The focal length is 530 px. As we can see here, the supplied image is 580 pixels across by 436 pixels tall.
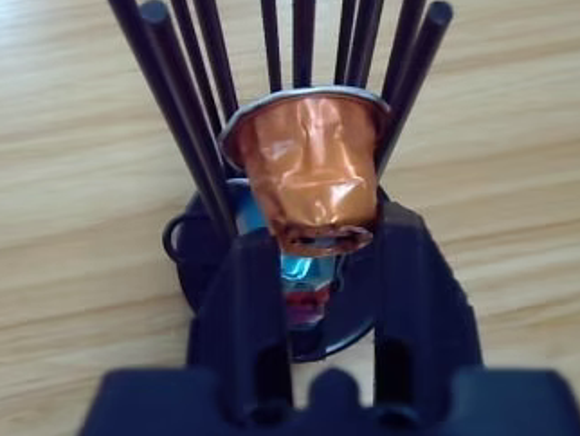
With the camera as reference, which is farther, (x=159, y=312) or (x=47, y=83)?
(x=47, y=83)

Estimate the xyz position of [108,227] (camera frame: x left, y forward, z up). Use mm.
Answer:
(90, 276, -5)

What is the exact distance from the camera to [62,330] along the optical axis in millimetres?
260

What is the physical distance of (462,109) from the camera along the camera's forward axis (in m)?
0.290

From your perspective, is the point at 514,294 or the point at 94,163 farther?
the point at 94,163

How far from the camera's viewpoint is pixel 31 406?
0.820 feet

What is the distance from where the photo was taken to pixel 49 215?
27.9 centimetres

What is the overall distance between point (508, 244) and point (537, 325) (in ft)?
0.140

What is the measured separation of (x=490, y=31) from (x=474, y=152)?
0.251 feet

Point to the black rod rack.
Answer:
(305, 8)

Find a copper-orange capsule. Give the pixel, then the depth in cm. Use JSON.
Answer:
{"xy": [301, 164], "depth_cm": 10.9}

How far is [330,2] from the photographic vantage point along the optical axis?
0.311m

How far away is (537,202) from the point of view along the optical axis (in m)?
0.272

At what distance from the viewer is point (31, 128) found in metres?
0.294

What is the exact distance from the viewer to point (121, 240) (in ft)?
0.897

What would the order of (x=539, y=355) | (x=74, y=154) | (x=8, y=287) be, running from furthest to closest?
(x=74, y=154), (x=8, y=287), (x=539, y=355)

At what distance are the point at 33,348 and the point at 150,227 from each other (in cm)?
7.8

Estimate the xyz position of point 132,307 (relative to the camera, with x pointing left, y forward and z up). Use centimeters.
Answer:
(7.6, 26.3, -4.3)

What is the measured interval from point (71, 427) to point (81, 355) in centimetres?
3.2
